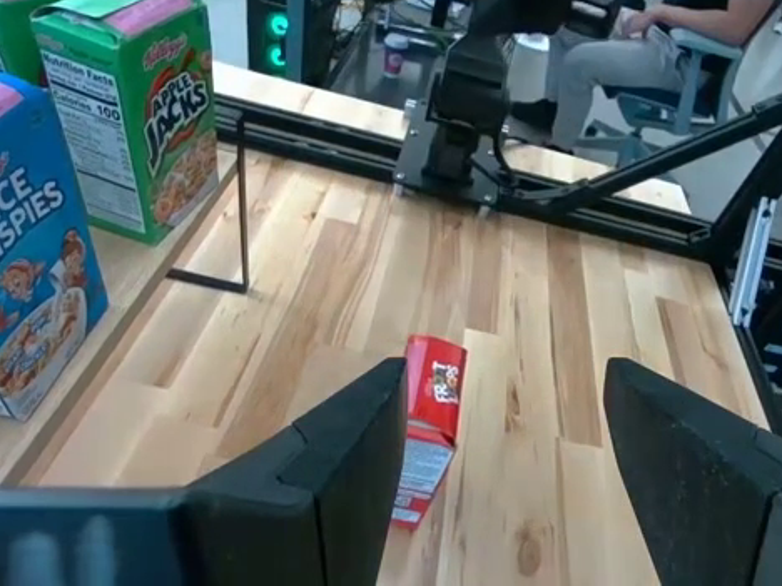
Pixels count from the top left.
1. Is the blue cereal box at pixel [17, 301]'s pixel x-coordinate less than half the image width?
Yes
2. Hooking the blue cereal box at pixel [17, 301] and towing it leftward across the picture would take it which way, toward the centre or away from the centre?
Away from the centre
